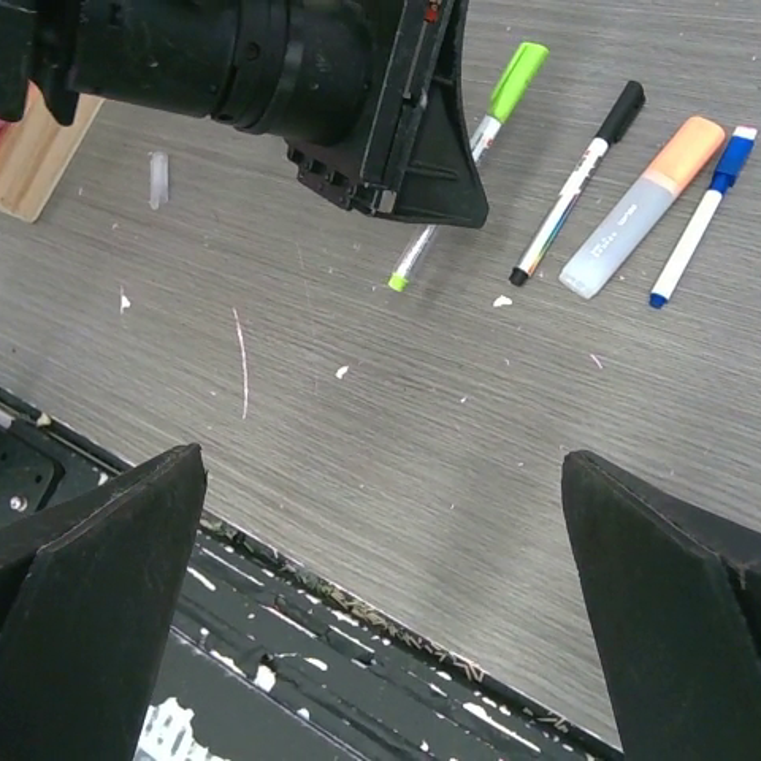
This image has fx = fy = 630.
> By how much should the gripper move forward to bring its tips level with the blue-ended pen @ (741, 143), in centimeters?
23.2
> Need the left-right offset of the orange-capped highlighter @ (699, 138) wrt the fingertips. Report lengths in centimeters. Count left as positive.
-17.1
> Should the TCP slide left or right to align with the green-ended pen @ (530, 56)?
right
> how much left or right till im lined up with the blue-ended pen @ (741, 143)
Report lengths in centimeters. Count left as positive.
-19.2
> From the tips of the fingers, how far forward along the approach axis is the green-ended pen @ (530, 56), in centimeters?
23.8
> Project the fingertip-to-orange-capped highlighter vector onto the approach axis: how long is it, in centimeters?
23.7
